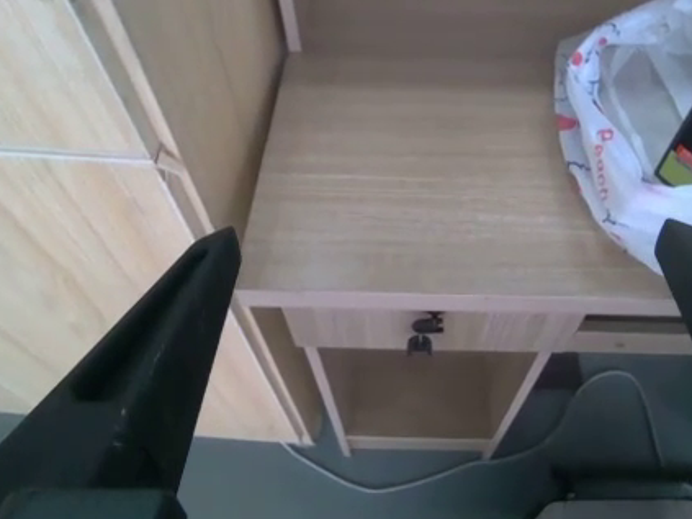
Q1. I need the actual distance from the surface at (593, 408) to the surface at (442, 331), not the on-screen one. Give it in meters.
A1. 0.757 meters

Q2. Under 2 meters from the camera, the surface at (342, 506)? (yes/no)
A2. yes

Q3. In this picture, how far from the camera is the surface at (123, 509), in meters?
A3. 0.068 meters

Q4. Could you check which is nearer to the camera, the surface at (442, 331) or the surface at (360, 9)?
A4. the surface at (442, 331)

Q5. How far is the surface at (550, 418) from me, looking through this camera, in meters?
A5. 1.090 meters

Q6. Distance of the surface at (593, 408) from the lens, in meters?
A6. 1.093 meters

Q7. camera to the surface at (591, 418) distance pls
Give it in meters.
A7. 1.082 meters

